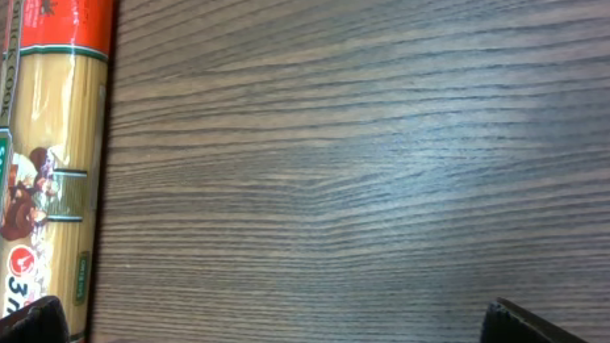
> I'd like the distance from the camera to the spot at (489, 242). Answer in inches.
8.2in
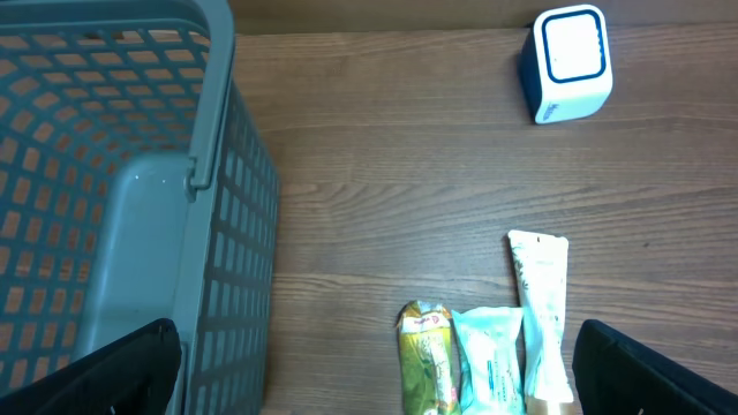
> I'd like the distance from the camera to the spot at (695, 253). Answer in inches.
18.1in
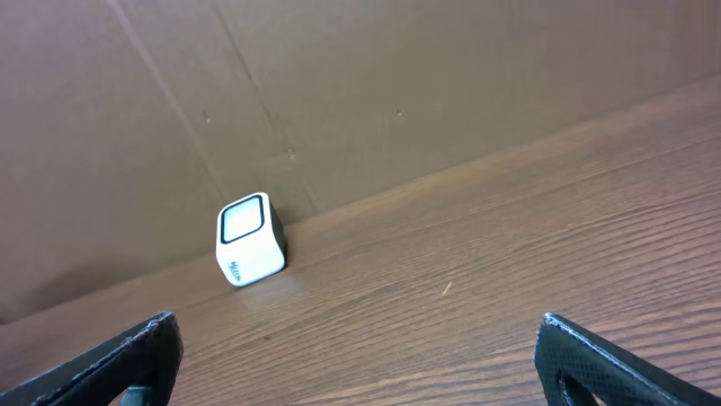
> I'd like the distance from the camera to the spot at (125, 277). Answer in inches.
30.0in
